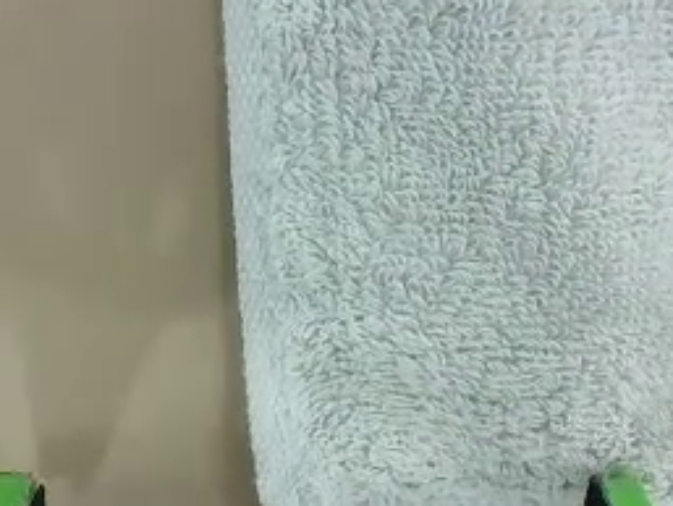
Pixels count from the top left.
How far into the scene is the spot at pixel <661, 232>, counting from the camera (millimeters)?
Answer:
Approximately 136 millimeters.
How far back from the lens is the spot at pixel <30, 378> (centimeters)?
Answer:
Maybe 14.4 centimeters.
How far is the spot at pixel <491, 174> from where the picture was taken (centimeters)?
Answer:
It's roughly 13.2 centimeters from the lens.
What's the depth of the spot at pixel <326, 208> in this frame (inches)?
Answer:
5.3 inches or so.
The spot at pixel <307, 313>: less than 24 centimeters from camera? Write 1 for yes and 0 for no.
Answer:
1
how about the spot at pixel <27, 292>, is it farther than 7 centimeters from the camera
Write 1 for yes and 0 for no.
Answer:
1
